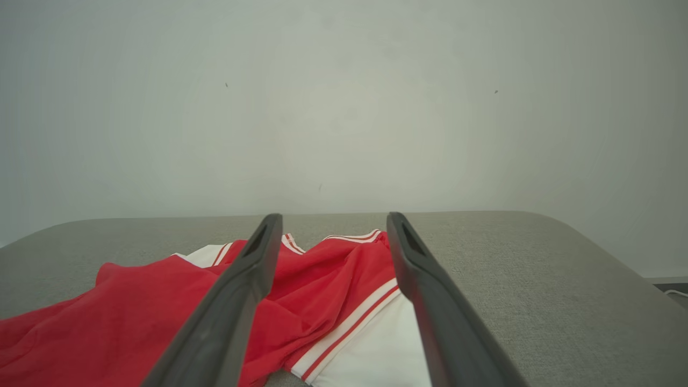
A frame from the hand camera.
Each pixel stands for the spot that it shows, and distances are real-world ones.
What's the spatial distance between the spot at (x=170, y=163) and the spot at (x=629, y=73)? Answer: About 37.2 in.
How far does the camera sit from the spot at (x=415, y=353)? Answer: About 8.5 in.
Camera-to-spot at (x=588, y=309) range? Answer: About 9.5 in.
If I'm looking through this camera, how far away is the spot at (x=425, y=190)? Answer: About 22.5 in.
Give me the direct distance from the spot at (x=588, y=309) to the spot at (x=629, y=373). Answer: About 2.6 in.
